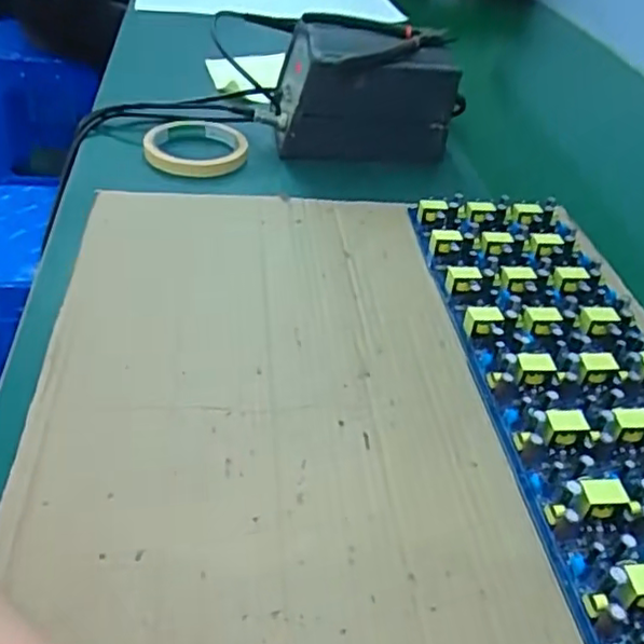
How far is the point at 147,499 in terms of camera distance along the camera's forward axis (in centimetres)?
34.5

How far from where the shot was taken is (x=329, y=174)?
2.167 feet

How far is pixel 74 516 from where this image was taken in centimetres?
33.1

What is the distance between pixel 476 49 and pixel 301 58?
837 mm

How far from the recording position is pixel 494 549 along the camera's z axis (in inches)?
13.29

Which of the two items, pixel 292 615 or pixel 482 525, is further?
pixel 482 525

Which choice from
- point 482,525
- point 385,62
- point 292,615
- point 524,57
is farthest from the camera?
point 524,57

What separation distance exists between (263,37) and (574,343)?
0.52 metres

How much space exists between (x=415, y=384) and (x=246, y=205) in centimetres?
23.9

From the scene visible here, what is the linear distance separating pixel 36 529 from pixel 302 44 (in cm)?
50.0

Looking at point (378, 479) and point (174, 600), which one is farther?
point (378, 479)

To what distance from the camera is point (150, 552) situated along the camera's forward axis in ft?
1.04

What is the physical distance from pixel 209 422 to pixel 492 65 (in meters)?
1.16

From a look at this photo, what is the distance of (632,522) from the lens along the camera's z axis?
342mm

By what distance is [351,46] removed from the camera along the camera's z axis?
599mm

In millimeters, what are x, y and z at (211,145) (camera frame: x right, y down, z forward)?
(-109, -175, 672)

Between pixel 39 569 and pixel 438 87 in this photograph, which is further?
pixel 438 87

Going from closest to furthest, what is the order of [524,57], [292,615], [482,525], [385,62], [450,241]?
[292,615], [482,525], [450,241], [385,62], [524,57]

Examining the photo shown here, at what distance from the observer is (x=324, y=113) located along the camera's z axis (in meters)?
0.62

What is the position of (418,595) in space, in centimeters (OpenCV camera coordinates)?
(4.4, 12.6, 31.3)

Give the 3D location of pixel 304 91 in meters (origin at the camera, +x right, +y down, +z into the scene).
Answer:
(-0.016, -0.208, 0.613)

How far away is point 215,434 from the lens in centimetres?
38.1

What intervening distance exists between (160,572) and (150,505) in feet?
0.13
